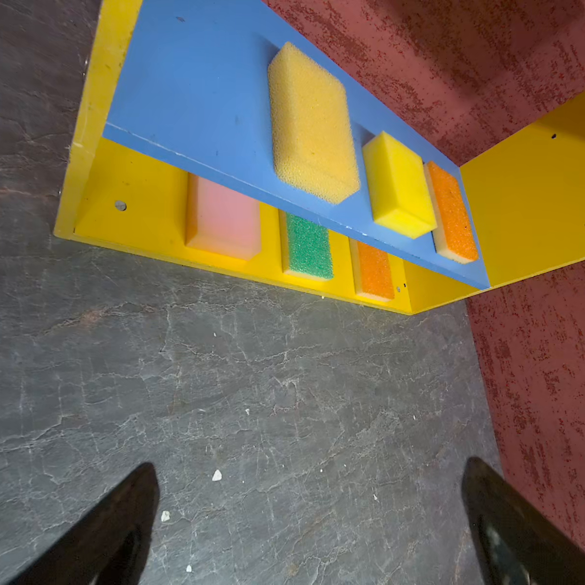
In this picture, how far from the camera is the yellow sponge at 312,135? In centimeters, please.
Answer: 25.3 cm
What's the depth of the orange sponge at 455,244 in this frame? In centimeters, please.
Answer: 39.6 cm
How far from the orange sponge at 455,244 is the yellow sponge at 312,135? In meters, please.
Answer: 0.232 m
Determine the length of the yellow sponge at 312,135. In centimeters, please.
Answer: 11.9 cm
